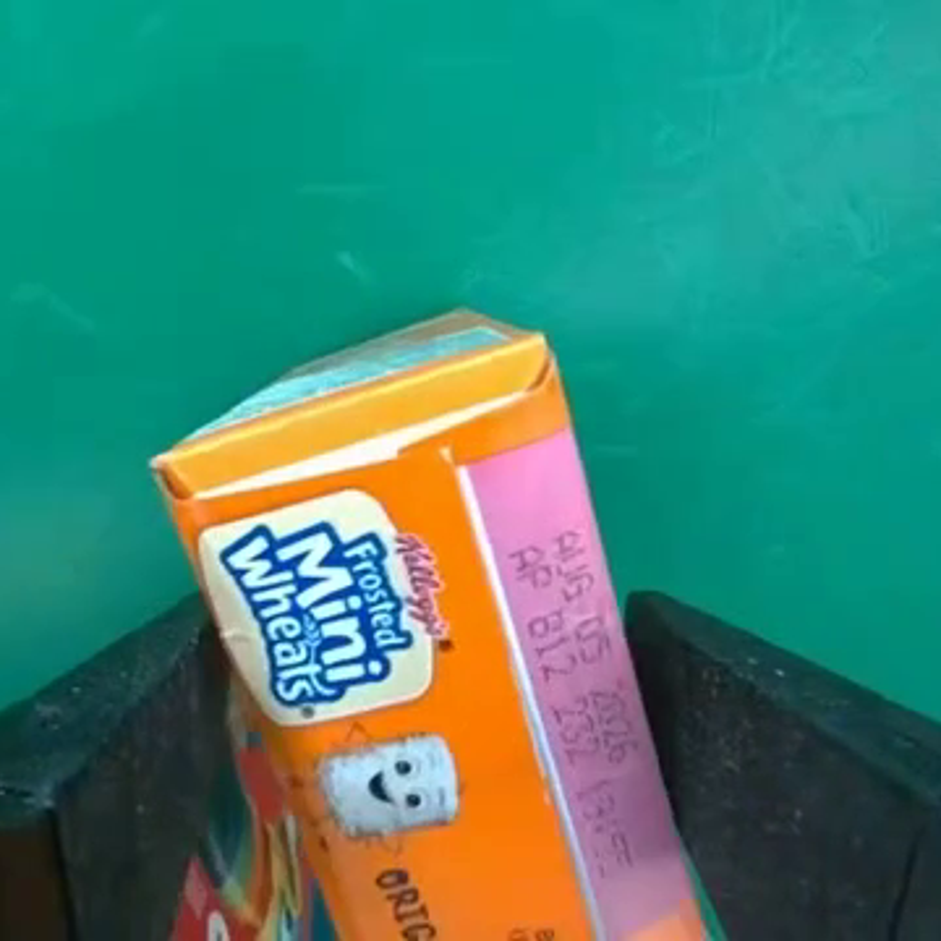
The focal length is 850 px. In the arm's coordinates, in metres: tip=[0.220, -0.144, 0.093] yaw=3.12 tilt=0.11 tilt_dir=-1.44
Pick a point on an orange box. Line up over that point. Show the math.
Orange box: pixel (382, 511)
Spot straight below the gripper: (430, 625)
Error right in the picture ≈ -0.006 m
Error up in the picture ≈ 0.022 m
Picture right, in the arm's axes = (cos(yaw), sin(yaw)) = (cos(3.12), sin(3.12)) = (-1.000, 0.022)
Picture up, in the arm's axes = (-sin(yaw), cos(yaw)) = (-0.022, -1.000)
Move = error right × picture right + error up × picture up = -0.006 × (-1.000, 0.022) + 0.022 × (-0.022, -1.000) = (0.006, -0.022) m
Goal = tip + move = (0.220, -0.144) + (0.006, -0.022) = (0.226, -0.166) m
Distance to move = √(0.006² + (-0.022)²) = 0.023 m
Lined up already (within 0.02 m)? 0.023 ≥ 0.02, so no
